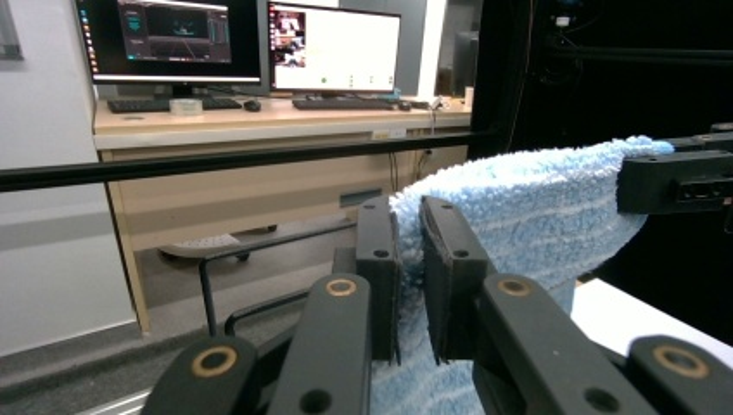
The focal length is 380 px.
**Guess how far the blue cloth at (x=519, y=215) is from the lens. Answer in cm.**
Close to 13.3 centimeters.

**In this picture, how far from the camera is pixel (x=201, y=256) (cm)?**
That's 170.5 centimeters.

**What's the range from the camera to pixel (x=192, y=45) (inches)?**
Pixel (x=192, y=45) sits about 56.5 inches away.

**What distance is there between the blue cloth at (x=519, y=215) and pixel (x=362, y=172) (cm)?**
They're about 148.4 centimeters apart.

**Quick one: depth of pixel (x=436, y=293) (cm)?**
Maybe 8.4 centimeters.

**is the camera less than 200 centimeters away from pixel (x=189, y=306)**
Yep.

